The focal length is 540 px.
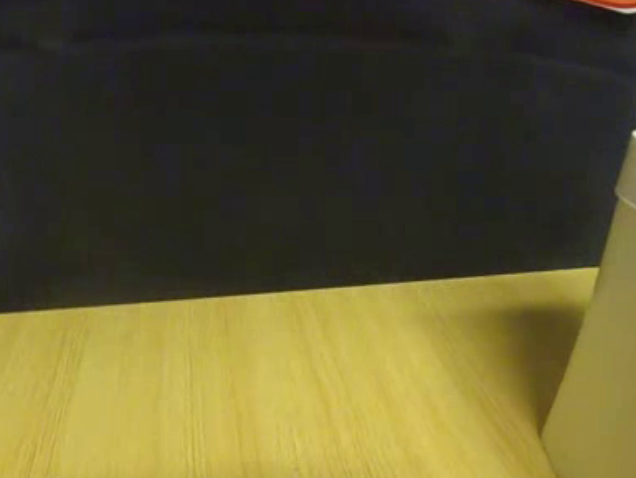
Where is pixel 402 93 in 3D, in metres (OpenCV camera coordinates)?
(0.067, -0.136, 0.411)

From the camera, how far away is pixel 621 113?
46.0 centimetres

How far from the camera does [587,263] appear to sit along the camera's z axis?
562 millimetres

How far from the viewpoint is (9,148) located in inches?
14.38

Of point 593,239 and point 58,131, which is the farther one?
point 593,239

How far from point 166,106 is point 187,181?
0.073 m

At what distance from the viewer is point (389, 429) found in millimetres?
335

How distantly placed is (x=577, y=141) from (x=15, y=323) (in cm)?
57.4

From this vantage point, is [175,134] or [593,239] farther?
[593,239]

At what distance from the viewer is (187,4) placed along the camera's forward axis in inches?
13.30

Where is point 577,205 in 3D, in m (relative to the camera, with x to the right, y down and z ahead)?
(0.274, -0.046, 0.508)

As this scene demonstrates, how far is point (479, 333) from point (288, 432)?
0.668ft

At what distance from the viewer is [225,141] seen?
1.330ft

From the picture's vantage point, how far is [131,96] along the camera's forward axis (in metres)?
0.368

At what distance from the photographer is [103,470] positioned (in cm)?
29.3

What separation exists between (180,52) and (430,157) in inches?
9.13

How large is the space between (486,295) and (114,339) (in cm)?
35.3

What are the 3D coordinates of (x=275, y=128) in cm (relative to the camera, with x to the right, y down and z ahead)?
(-3.4, -10.0, 40.7)

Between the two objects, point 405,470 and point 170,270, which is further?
point 170,270

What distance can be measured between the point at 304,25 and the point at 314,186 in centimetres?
15.3

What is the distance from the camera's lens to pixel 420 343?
424 mm
